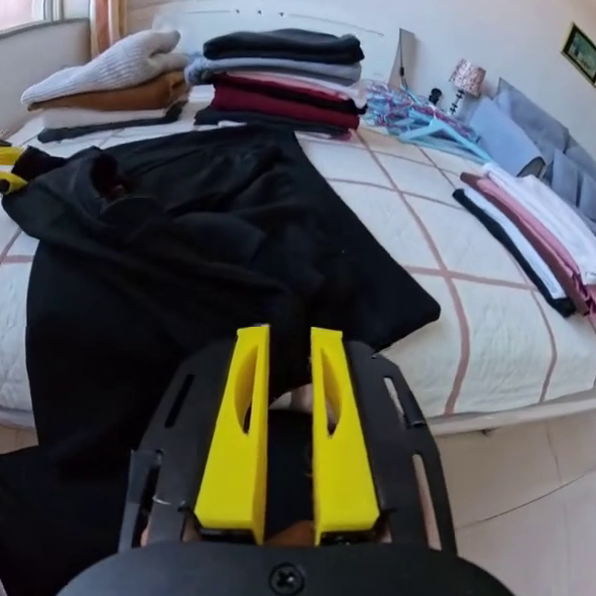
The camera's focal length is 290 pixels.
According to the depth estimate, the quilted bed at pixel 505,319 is 28.1 centimetres from the camera.
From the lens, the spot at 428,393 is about 25.2 centimetres away.
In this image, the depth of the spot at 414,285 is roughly 25.6 centimetres.
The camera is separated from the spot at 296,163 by 38.3 centimetres.
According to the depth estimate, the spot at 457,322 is 26.3 centimetres from the camera.
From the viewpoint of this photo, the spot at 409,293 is 24.8 centimetres away.
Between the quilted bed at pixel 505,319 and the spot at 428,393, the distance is 13.9 centimetres.
